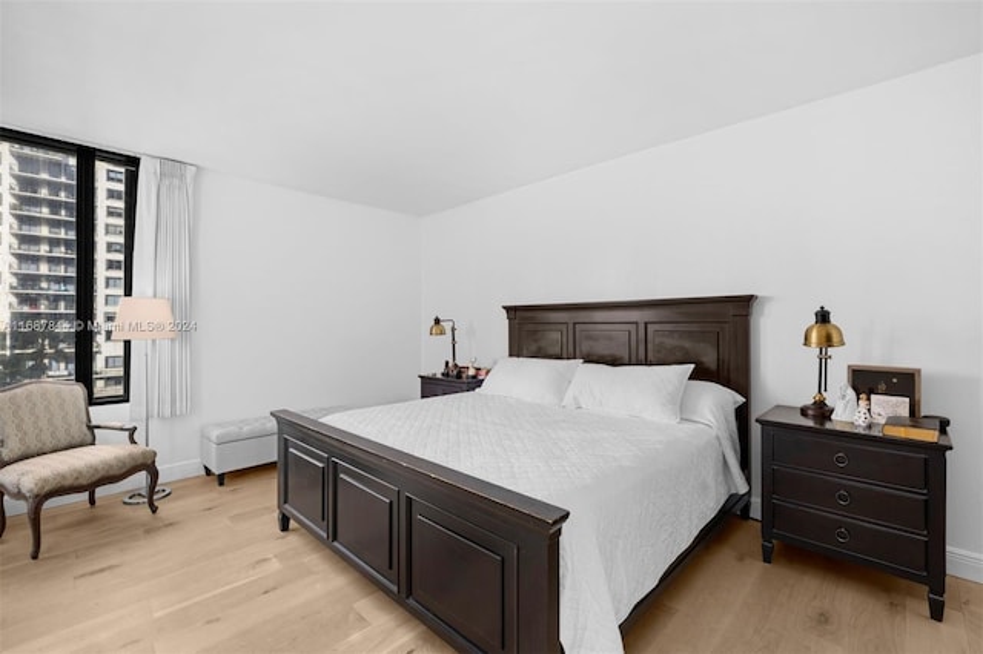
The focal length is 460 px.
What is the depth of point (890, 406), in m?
2.363
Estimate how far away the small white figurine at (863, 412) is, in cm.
230.3
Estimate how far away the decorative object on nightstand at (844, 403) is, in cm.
237.9
